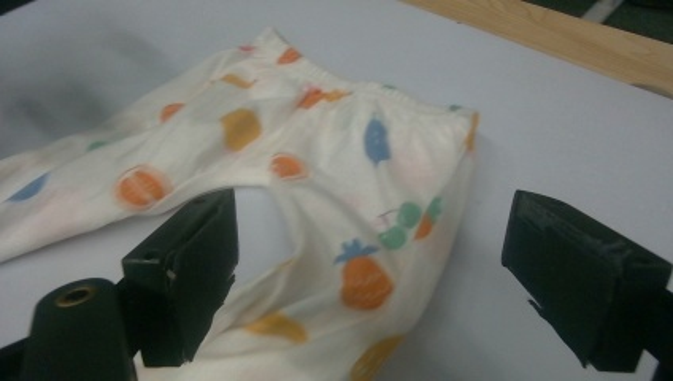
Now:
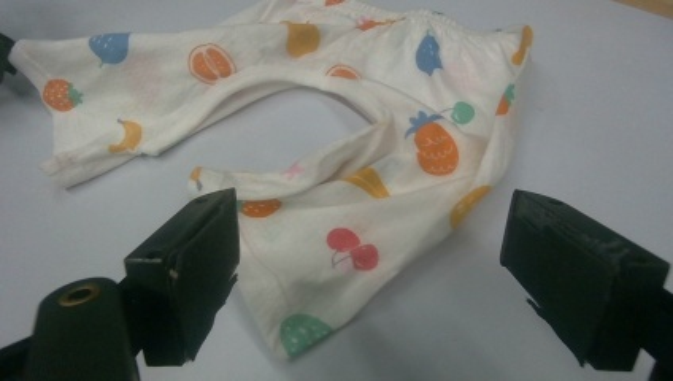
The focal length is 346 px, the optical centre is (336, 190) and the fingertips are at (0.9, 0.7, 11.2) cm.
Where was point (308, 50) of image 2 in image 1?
[249, 138]
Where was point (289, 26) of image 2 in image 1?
[224, 121]
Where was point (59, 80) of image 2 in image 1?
out of view
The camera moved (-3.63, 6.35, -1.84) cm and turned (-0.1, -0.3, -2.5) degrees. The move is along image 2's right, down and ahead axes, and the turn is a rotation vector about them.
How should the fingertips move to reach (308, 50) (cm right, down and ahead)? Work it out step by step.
Same point in image 1: (249, 138)
Lens distortion: small
Without the rotation = (249, 138) rotated by (0.1, 0.3, 2.5) degrees = (253, 134)
Shift in y = 134 - 50 = 84 px
Pixels from centre = 134 - 190 = -56 px
Depth = (focal length * move down - pixels from centre * move ahead) / shift = (346 * 6.35 - (-56) * (-1.84)) / 84 = (2197.1 - 103.04) / 84 = 2094.06 / 84 = 24.9 cm
Right of the camera = (x - centre x) * depth / focal length = (308 - 336) * 24.9 / 346 = -2.0 cm
Down from the camera = (y - centre y) * depth / focal length = (50 - 190) * 24.9 / 346 = -10.1 cm
From the fingertips = (right, down, depth) - fingertips = (-2.0, -10.1, 24.9) - (0.9, 0.7, 11.2) = (-2.9, -10.8, 13.7) cm
Between the fingers? no
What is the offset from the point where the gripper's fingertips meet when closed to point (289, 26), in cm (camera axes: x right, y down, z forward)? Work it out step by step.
Same point in image 1: (224, 121)
Lens distortion: small
Without the rotation = (224, 121) rotated by (0.1, 0.3, 2.5) degrees = (229, 116)
Shift in y = 116 - 26 = 90 px
Pixels from centre = 116 - 190 = -74 px
Depth = (focal length * move down - pixels from centre * move ahead) / shift = (346 * 6.35 - (-74) * (-1.84)) / 90 = (2197.1 - 136.16) / 90 = 2060.94 / 90 = 22.9 cm
Right of the camera = (x - centre x) * depth / focal length = (289 - 336) * 22.9 / 346 = -3.1 cm
Down from the camera = (y - centre y) * depth / focal length = (26 - 190) * 22.9 / 346 = -10.9 cm
From the fingertips = (right, down, depth) - fingertips = (-3.1, -10.9, 22.9) - (0.9, 0.7, 11.2) = (-4.0, -11.6, 11.7) cm
Between the fingers? no
